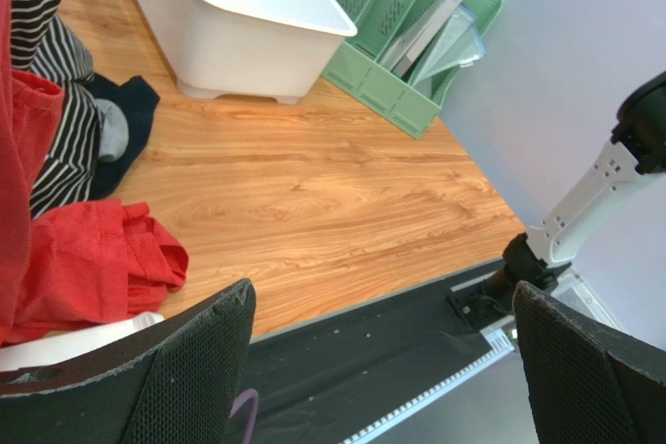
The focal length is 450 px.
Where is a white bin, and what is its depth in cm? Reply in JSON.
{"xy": [250, 28], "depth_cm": 61.7}
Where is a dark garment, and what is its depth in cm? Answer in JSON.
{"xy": [135, 96], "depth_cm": 59.8}
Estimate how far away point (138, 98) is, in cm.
60.1
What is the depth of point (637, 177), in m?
0.495
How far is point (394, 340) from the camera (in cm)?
59.5
